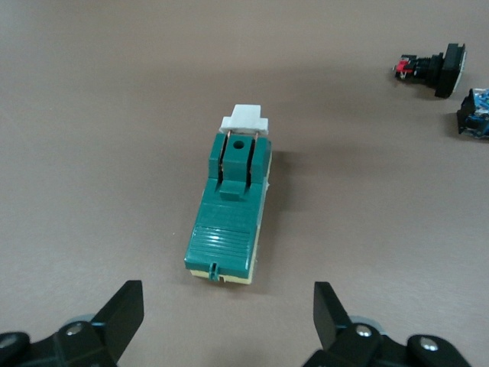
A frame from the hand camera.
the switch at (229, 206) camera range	216 mm
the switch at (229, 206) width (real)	47 mm
